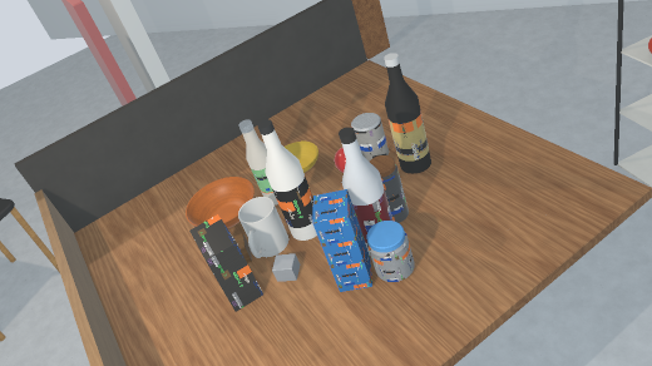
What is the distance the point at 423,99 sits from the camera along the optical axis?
1.590 metres

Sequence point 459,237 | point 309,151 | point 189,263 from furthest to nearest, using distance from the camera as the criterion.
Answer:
point 309,151, point 189,263, point 459,237

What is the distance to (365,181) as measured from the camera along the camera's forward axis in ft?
3.543

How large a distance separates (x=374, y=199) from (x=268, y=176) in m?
0.234

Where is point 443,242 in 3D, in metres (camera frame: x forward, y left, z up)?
(1.186, -0.240, -0.121)

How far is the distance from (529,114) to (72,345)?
2.292 meters

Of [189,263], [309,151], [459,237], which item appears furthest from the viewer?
[309,151]

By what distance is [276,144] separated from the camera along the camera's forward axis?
1.159 m

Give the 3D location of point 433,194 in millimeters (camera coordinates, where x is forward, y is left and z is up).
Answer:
(1297, -241, -26)

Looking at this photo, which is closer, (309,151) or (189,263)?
(189,263)

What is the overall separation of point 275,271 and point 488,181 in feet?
1.671

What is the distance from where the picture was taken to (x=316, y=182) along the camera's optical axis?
144.3 centimetres

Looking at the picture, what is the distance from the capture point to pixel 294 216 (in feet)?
4.105

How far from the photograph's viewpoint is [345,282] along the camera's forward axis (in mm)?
1143

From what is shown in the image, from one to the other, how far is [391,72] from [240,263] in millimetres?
508

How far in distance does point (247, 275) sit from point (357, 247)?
0.793ft

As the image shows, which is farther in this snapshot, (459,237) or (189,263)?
(189,263)

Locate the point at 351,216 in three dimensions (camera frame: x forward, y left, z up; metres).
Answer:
(1.067, -0.048, -0.061)

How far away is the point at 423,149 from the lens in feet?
4.365

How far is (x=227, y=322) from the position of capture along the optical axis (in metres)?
1.182

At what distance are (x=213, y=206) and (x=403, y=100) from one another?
56.0 centimetres

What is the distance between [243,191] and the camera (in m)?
1.457
